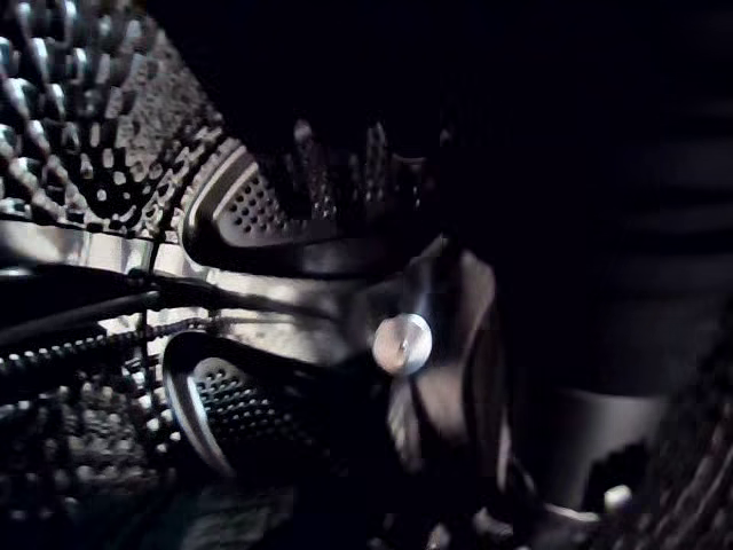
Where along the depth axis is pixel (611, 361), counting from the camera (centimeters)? 8.9 cm
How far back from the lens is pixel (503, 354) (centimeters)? 10.7 cm
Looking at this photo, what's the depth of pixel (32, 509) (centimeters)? 27.9 cm
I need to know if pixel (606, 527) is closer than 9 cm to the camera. no
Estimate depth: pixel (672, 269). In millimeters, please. 63 mm
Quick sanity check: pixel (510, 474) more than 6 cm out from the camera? yes
